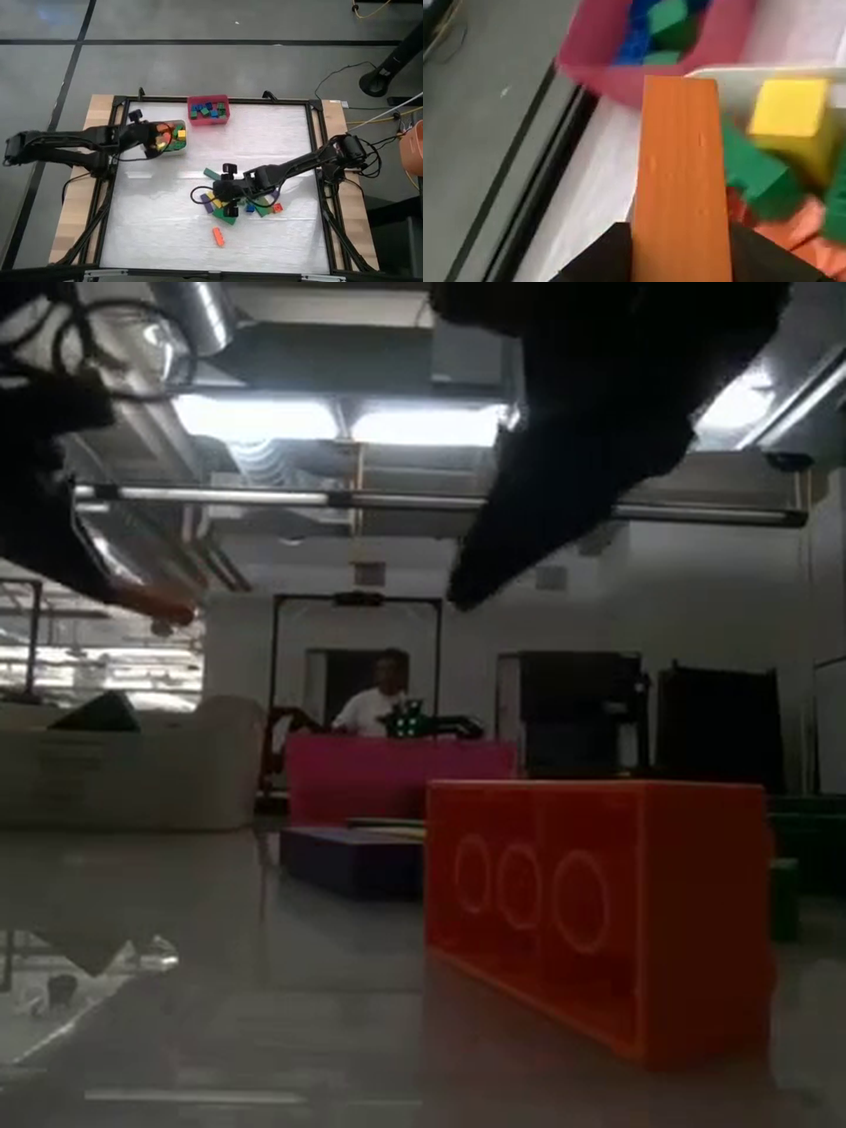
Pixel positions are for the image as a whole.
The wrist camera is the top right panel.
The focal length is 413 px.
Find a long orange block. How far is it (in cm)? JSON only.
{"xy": [681, 184], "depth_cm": 10.6}
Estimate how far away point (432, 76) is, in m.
2.529
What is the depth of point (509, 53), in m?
2.146
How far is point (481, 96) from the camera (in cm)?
214.3
